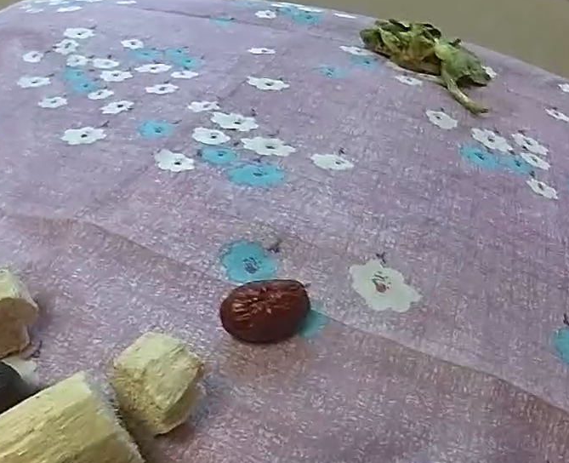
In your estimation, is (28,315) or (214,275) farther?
(214,275)

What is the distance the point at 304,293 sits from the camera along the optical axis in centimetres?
16.8

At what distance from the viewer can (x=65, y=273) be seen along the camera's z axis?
7.16 inches

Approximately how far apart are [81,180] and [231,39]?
0.243m

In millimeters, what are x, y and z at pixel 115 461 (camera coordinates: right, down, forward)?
(-38, 52, 107)

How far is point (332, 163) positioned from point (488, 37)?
96.5 centimetres

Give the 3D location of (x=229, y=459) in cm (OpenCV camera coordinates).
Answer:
(-1.4, 6.1, 13.1)

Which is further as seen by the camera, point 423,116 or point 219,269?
point 423,116

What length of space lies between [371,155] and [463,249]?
0.256ft

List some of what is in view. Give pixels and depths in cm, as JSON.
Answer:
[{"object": "red jujube", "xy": [265, 311], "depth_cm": 16.0}]

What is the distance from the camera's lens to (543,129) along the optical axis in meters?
0.355

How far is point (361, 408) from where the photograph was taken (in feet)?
0.494

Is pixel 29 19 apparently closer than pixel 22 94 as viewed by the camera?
No

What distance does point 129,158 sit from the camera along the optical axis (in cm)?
25.5

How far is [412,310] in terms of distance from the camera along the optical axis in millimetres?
187

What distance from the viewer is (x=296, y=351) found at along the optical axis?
0.165m

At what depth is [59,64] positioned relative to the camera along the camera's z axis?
0.370 meters

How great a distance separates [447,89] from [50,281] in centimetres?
32.5
